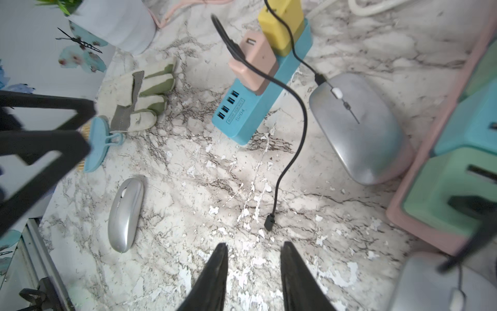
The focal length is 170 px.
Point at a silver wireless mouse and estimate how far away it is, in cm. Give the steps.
Pixel: (126, 204)
Edges: (110, 211), (138, 217)
Apparent size = sqrt((138 - 110)^2 + (217 - 211)^2) = 29 px
Real size: about 4.9 cm
Distance from the camera = focal length * real size / apparent size = 170 * 4.9 / 29 = 28.7 cm
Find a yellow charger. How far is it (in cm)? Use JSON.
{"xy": [280, 40], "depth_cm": 18.1}
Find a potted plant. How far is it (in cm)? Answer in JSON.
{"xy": [119, 21], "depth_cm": 33.3}
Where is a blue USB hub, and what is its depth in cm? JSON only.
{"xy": [242, 110], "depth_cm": 20.9}
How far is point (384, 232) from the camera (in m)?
0.15
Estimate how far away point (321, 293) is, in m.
0.07
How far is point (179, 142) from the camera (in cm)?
28.8
